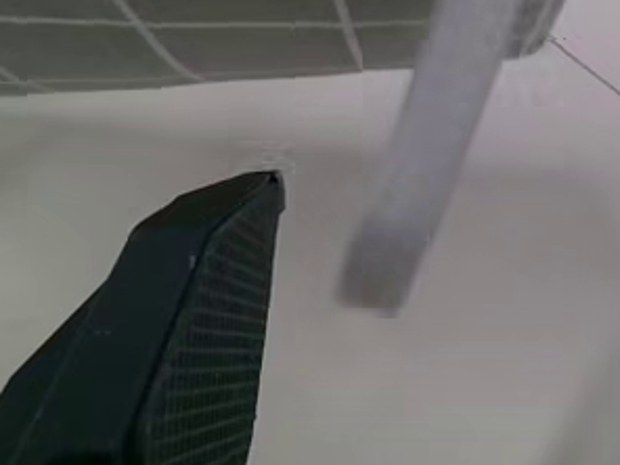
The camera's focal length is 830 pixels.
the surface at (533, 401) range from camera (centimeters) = 20.7
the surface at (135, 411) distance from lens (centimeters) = 6.3
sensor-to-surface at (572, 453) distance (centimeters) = 20.1
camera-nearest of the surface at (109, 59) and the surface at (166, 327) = surface at (166, 327)
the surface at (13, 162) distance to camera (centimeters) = 22.9
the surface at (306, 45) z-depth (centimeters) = 15.7
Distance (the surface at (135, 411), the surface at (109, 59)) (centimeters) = 11.8
